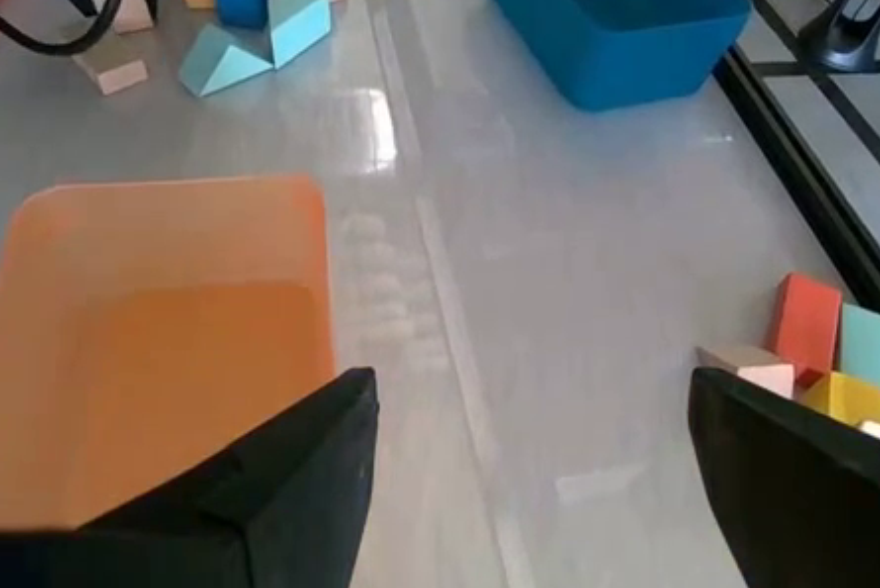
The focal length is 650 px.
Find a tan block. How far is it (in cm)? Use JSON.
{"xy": [750, 355], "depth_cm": 32.2}
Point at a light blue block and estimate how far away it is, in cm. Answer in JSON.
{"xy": [218, 64], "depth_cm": 41.1}
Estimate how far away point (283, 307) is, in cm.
32.8
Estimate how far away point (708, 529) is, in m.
0.287
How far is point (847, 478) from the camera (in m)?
0.068
